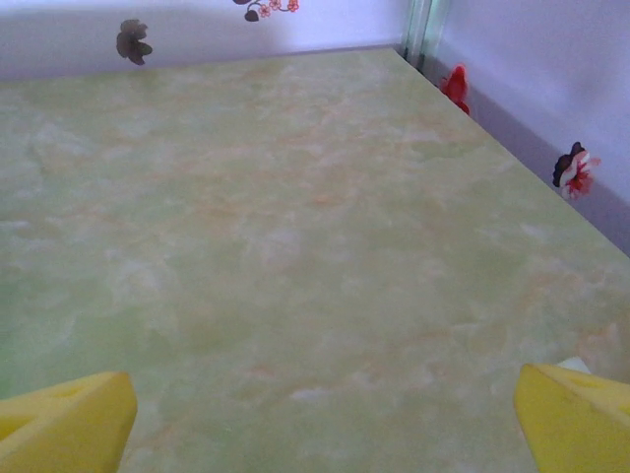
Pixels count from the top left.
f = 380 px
what is the distance from camera to pixel (53, 60) minus the distance to pixel (389, 344)
[cm] 18.6 centimeters
what is the distance from camera to pixel (100, 62) minus the distance to pixel (304, 319)
[cm] 19.1 centimeters
what is the distance from camera to pixel (394, 81) minus the distance to pixel (14, 189)
[cm] 13.8 centimeters
If you stretched a string from pixel (189, 43) straight to pixel (389, 344), how long would it be? [cm] 37.1 centimeters
How far is pixel (189, 43) from where the picture was taken? [cm] 39.7 centimeters
What's the 3D distance pixel (394, 81) to pixel (304, 319)? [cm] 29.3 centimeters
Pixel (100, 62) and pixel (53, 60): distance? [cm] 4.1 centimeters
